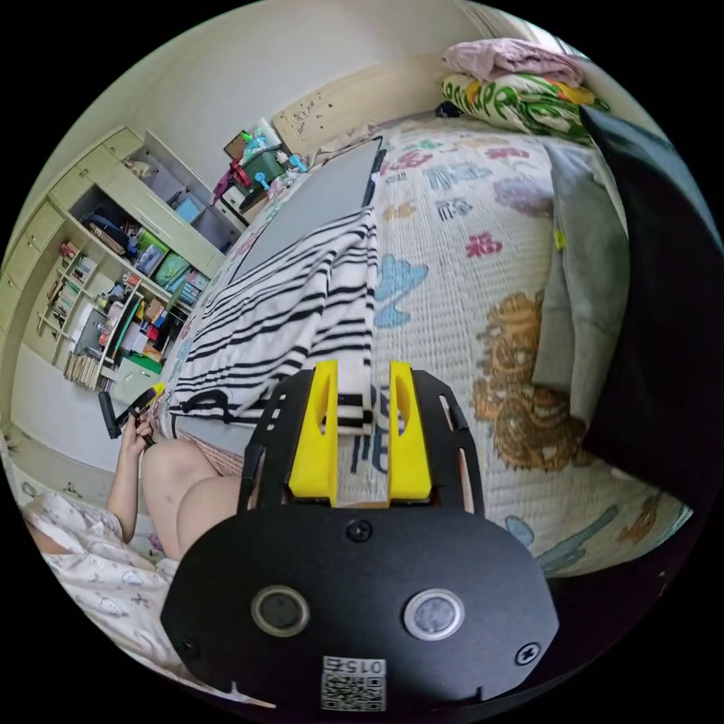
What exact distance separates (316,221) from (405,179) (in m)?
0.295

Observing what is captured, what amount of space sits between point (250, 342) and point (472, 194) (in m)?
0.585

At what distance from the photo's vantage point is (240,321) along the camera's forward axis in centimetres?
47.6

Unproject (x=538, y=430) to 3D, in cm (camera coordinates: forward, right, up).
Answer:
(17.4, 18.4, -6.3)

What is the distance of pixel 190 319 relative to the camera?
35.51 inches

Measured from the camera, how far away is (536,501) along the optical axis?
5.84 inches

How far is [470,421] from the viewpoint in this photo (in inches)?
8.32

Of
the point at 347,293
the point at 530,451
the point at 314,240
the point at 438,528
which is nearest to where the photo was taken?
the point at 438,528

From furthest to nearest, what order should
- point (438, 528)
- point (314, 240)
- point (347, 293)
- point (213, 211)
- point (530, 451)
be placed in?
point (213, 211) → point (314, 240) → point (347, 293) → point (530, 451) → point (438, 528)

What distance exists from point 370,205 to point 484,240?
0.331 meters

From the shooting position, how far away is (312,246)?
1.510 ft

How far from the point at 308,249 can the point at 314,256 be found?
0.188 ft

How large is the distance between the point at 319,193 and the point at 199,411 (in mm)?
926

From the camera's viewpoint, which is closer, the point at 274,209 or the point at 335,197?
the point at 335,197

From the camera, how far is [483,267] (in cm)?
26.8

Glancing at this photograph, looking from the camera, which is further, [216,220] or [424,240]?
[216,220]

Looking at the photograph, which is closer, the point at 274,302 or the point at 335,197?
the point at 274,302

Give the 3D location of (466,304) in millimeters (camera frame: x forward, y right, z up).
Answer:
(260, 139, 88)

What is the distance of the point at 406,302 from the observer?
0.998 ft

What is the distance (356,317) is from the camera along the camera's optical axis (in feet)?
1.043

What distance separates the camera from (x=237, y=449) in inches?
12.85

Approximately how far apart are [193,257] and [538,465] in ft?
12.676

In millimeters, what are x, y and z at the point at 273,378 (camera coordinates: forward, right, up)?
(336, -149, -14)
